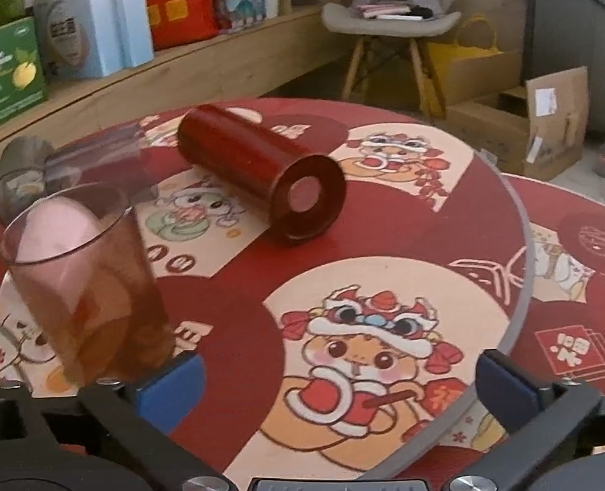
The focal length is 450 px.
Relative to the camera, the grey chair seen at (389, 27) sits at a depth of 129.3 centimetres.
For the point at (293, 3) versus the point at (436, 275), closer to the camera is the point at (436, 275).
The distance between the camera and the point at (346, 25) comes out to 133.6 centimetres.
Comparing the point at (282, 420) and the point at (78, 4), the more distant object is the point at (78, 4).
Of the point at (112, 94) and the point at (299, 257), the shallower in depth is the point at (299, 257).
